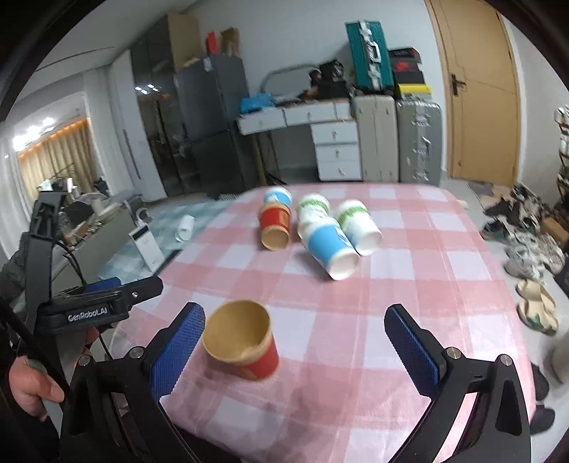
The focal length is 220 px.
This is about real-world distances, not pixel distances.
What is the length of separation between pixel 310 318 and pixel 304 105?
5.536 ft

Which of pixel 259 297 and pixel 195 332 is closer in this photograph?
pixel 195 332

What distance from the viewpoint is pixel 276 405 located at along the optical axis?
195 mm

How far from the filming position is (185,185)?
99.16 inches

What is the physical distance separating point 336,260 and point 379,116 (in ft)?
4.972

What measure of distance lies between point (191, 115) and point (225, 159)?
25.16 inches

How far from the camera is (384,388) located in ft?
0.621

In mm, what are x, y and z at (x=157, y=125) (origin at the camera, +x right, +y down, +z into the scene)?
(-1754, -1530, 2094)

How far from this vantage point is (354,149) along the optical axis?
1.560 meters

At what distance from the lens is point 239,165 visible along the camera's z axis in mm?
1957

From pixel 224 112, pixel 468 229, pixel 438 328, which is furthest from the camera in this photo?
pixel 224 112

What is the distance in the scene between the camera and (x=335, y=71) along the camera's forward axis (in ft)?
4.156

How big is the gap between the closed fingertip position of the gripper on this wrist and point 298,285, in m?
0.221

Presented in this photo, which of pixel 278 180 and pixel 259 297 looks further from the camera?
pixel 278 180

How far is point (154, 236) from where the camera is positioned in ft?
2.764

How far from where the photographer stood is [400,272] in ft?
1.079

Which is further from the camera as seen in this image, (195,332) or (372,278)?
(372,278)

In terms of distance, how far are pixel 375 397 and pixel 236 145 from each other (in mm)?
2119

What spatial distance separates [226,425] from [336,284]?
256 millimetres

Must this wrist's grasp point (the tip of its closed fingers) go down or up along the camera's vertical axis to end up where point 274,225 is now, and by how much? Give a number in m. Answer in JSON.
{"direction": "up", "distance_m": 0.074}

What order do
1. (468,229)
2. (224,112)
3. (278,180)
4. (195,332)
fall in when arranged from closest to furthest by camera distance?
(195,332) < (468,229) < (224,112) < (278,180)

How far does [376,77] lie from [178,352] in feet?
6.062

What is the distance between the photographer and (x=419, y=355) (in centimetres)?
6.9

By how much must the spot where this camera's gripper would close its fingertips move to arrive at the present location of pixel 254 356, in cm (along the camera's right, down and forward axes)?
(-3.6, 6.2, 4.7)

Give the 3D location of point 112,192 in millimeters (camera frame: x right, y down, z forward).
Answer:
(-2952, -864, 2561)

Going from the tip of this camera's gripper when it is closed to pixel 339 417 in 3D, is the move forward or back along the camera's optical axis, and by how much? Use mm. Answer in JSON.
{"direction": "forward", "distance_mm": 44}

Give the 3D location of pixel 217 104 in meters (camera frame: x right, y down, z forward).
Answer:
(-0.716, -1.303, 1.639)
